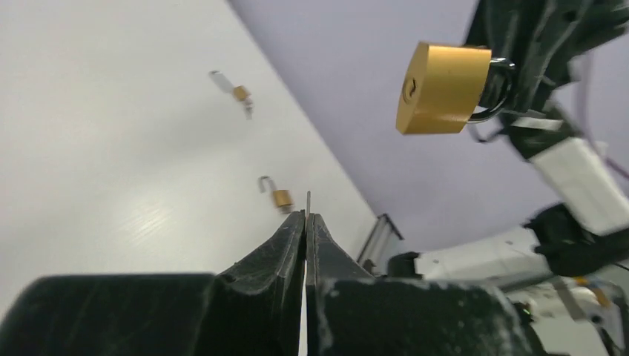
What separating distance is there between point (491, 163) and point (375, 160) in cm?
28.1

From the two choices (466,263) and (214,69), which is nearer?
(466,263)

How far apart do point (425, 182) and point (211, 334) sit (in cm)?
86.2

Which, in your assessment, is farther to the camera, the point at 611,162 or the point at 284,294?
the point at 611,162

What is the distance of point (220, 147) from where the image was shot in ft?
1.82

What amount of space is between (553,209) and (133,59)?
689mm

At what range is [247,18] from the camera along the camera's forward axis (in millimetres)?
865

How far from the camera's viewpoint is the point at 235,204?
0.52 m

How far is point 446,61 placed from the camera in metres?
0.15

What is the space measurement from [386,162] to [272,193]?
38.3 centimetres

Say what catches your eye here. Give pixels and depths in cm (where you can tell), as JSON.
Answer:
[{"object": "key", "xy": [308, 201], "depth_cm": 67.3}, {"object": "keyhole", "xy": [408, 90]}]

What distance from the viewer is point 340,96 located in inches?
33.34

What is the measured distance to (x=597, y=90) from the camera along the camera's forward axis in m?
0.67

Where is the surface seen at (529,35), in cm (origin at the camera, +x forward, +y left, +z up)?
(21.3, -14.1, 9.8)

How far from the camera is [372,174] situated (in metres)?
0.89

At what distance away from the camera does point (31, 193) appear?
0.33 m

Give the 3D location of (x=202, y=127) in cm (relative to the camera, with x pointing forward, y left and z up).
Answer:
(54.4, 19.7, 9.2)

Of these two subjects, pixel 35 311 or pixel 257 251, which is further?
pixel 257 251
